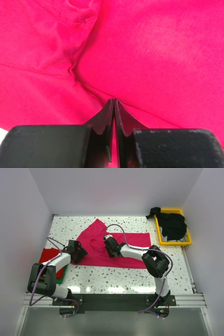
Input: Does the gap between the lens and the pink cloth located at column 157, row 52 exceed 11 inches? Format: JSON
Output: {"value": false}
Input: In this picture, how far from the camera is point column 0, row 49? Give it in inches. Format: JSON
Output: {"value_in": 5.3}
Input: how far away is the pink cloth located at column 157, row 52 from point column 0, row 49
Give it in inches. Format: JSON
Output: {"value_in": 6.2}
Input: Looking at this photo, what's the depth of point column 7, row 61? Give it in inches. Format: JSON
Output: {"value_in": 5.4}
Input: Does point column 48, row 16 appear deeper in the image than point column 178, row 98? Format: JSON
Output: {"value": false}
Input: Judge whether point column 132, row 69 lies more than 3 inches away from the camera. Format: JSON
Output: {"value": true}
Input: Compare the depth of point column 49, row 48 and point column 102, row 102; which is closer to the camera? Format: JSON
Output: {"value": "point column 49, row 48"}
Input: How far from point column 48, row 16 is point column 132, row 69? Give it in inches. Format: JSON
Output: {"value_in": 3.7}
